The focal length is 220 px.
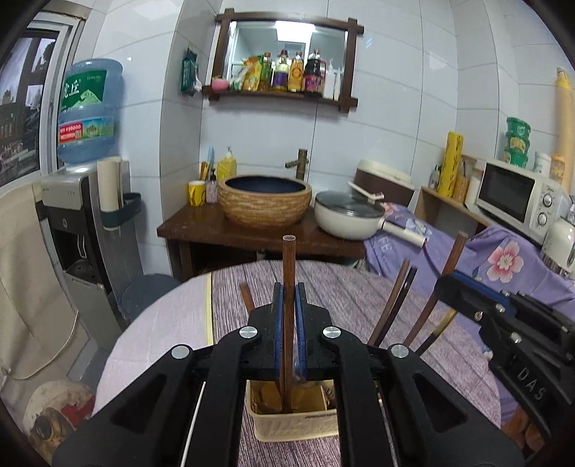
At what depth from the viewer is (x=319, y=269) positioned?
23.85 inches

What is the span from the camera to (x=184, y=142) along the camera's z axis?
85.7cm

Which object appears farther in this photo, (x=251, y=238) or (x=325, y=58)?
(x=325, y=58)

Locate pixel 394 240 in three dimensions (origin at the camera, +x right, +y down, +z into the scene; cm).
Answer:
(39.7, 2.9, 75.4)

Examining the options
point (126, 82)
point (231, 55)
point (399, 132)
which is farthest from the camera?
point (399, 132)

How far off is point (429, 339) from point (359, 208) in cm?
67.9

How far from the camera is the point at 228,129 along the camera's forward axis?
1009 mm

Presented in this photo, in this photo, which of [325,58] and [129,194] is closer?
[129,194]

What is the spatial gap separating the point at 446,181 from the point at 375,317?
938mm

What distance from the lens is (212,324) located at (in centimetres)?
38.2

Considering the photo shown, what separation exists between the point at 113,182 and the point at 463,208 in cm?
136.4

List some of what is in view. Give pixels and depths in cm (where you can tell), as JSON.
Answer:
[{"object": "microwave", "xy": [517, 198]}, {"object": "dark wooden stand", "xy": [252, 230], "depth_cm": 80.2}, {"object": "cream utensil holder", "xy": [288, 420], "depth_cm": 13.9}, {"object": "woven basin", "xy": [264, 201], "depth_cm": 72.8}, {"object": "brown chopstick", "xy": [288, 273], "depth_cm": 11.7}, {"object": "water dispenser", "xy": [72, 223]}]

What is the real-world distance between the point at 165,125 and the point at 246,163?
485 millimetres

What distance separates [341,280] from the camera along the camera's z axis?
1.877ft

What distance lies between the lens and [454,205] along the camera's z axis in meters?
0.849

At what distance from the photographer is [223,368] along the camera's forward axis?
0.197 feet

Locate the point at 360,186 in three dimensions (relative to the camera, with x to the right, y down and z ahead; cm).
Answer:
(33.1, -20.7, 94.8)

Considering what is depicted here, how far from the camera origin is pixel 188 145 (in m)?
0.902
